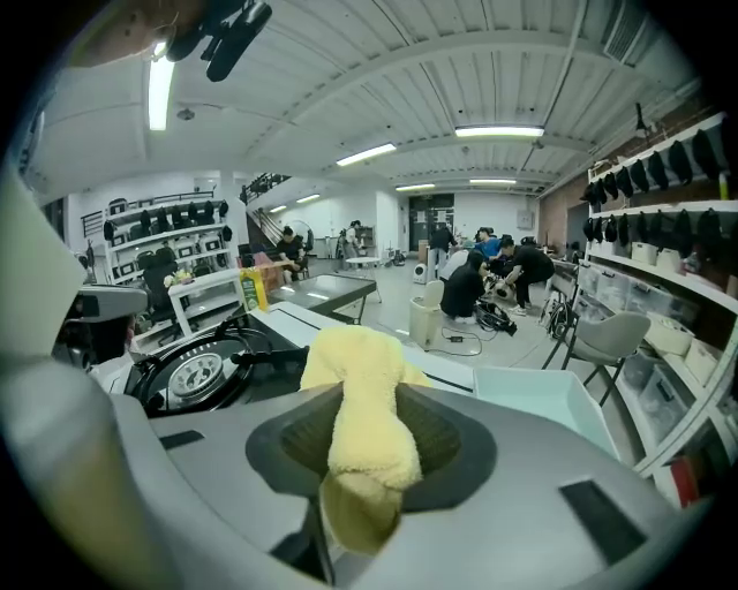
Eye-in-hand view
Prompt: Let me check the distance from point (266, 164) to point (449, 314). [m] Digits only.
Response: 4.59

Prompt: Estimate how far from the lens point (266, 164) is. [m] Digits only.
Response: 2.91

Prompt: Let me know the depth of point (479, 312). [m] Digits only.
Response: 1.99

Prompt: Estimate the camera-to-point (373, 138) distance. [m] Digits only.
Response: 2.68

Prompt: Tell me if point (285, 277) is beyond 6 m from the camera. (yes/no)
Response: no

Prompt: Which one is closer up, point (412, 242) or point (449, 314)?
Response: point (449, 314)

